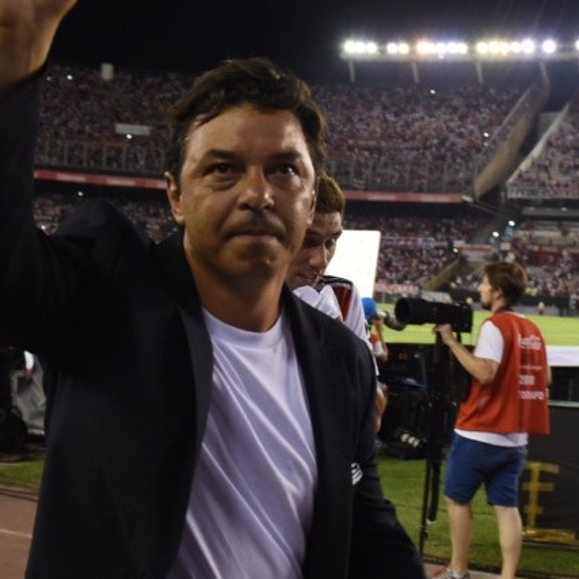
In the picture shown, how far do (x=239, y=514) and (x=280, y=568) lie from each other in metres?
0.13

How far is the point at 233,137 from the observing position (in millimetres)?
1653

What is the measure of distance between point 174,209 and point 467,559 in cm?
568

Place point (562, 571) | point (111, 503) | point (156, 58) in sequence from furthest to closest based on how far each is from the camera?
point (156, 58) → point (562, 571) → point (111, 503)

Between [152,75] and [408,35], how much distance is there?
16.5 m

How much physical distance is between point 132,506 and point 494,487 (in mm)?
5535

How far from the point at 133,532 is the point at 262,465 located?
0.25m

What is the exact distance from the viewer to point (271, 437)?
164 cm

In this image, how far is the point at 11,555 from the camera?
726 cm

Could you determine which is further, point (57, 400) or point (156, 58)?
point (156, 58)

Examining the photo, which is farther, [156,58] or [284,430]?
[156,58]

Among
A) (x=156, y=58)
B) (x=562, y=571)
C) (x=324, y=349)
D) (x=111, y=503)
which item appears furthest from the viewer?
(x=156, y=58)

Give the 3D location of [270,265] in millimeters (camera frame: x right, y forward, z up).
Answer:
(-30, 1624, 38)

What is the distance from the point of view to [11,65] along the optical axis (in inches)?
50.3

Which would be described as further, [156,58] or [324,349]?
[156,58]

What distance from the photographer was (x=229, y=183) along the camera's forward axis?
1.64 m

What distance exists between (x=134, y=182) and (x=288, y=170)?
187 ft

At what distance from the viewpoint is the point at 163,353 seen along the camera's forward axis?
60.4 inches

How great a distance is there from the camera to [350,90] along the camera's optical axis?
218ft

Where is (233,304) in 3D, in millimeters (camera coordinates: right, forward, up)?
(-91, 1680, -25)

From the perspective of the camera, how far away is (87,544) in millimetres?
1479

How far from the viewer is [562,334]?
32620 millimetres

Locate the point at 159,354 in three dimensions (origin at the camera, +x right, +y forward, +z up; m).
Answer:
(-0.19, 1.53, -0.10)
